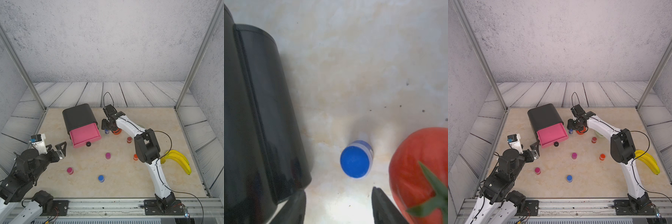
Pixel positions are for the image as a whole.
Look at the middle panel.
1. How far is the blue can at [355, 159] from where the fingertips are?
Approximately 44 mm.
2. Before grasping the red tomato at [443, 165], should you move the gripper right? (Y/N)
Y.
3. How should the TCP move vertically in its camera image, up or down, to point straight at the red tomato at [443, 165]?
Up.
